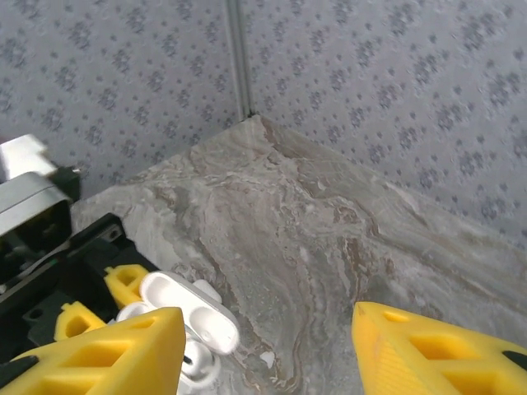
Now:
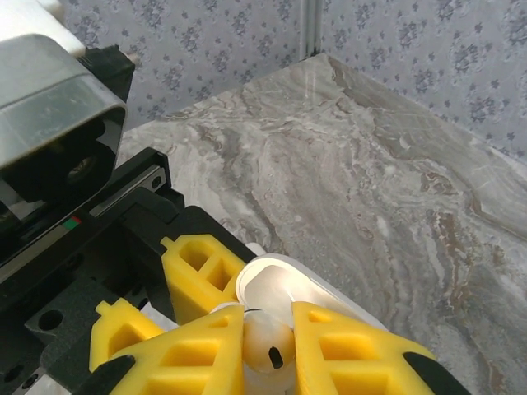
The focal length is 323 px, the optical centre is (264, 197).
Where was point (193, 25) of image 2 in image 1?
[143, 104]
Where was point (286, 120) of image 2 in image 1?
[226, 175]
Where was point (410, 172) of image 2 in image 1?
[325, 208]
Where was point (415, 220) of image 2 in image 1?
[329, 246]
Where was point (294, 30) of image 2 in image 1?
[231, 98]
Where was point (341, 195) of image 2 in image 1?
[271, 233]
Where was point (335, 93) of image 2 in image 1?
[267, 148]
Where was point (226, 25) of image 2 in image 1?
[171, 101]
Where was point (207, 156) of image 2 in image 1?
[162, 212]
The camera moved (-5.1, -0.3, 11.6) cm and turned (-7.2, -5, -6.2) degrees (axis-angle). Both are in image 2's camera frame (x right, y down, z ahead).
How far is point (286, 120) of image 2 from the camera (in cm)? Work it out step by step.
Same point in image 1: (226, 175)
Lens distortion: small
Corrected for the turn = (226, 175) rotated by (7.2, 5, 6.2) degrees = (259, 131)
Parallax in x = 259 − 286 = -27 px
Pixels from centre = 259 − 264 = -5 px
Depth = (focal length × move right − pixels from centre × move ahead) ÷ parallax = (323 × (-5.1) − (-5) × 11.6) ÷ (-27) = (-1647.3 − (-58)) ÷ (-27) = -1589.3 ÷ (-27) = 58.9 cm
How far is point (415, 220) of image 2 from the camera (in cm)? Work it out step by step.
Same point in image 1: (329, 246)
Lens distortion: small
Corrected for the turn = (329, 246) rotated by (7.2, 5, 6.2) degrees = (354, 214)
Parallax in x = 354 − 415 = -61 px
Pixels from centre = 354 − 264 = 90 px
Depth = (focal length × move right − pixels from centre × move ahead) ÷ parallax = (323 × (-5.1) − 90 × 11.6) ÷ (-61) = (-1647.3 − 1044) ÷ (-61) = -2691.3 ÷ (-61) = 44.1 cm
